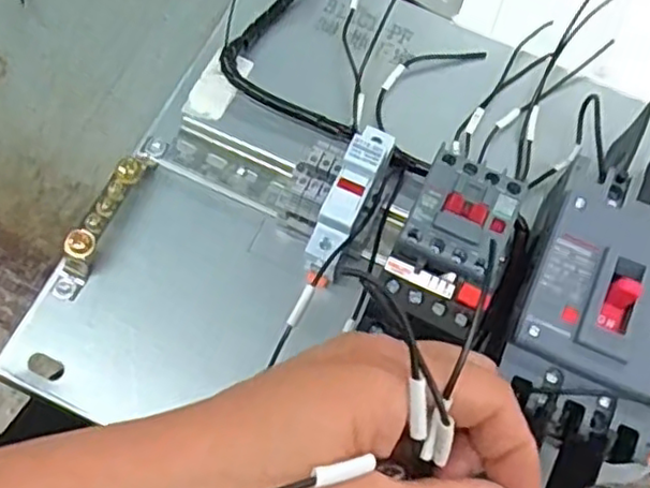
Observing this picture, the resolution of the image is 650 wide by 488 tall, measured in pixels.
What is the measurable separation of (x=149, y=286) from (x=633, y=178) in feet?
0.855

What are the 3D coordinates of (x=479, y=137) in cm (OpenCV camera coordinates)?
(9.2, -6.3, 40.9)

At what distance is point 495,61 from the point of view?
1.413ft

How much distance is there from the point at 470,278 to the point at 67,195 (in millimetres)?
248

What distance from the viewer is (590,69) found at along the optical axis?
44.2 cm

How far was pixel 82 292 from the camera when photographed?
0.381 m

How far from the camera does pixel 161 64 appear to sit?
1.459 ft

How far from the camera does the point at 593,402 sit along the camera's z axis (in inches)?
12.40

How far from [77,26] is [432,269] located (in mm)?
302

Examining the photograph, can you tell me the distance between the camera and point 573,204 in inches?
13.14

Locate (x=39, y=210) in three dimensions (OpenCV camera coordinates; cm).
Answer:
(-16.4, -1.9, 40.6)

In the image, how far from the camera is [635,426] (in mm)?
311

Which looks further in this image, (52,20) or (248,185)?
(52,20)

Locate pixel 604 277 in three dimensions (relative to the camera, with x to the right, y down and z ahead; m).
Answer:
(0.128, 0.015, 0.318)

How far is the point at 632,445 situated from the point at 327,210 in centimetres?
17.3

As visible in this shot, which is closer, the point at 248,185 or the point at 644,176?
the point at 644,176

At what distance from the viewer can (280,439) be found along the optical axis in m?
0.208

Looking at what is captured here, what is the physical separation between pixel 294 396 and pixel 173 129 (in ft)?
0.788

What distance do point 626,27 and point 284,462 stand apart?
38.3 centimetres

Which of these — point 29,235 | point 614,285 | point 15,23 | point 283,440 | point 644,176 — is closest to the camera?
point 283,440

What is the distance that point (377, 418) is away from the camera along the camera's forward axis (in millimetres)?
212

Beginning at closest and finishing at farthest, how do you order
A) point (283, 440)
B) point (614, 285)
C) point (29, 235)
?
1. point (283, 440)
2. point (614, 285)
3. point (29, 235)
